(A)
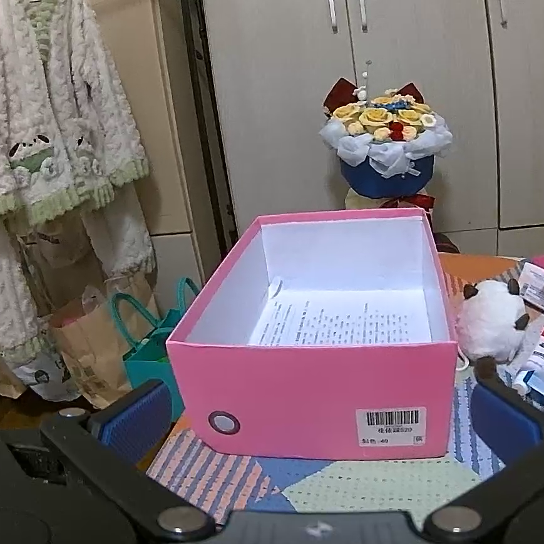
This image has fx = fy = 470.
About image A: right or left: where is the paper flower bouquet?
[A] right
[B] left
[A] right
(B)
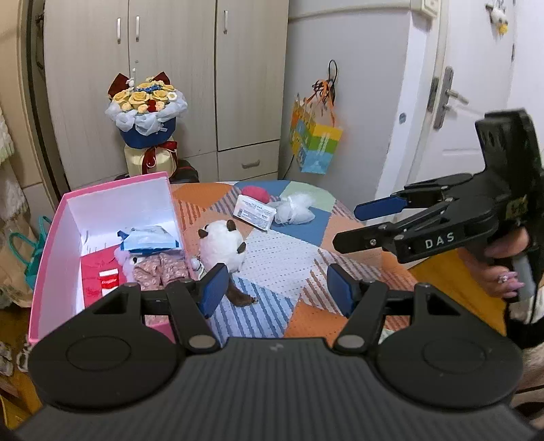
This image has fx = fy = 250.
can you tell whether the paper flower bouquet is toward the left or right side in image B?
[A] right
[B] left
[B] left
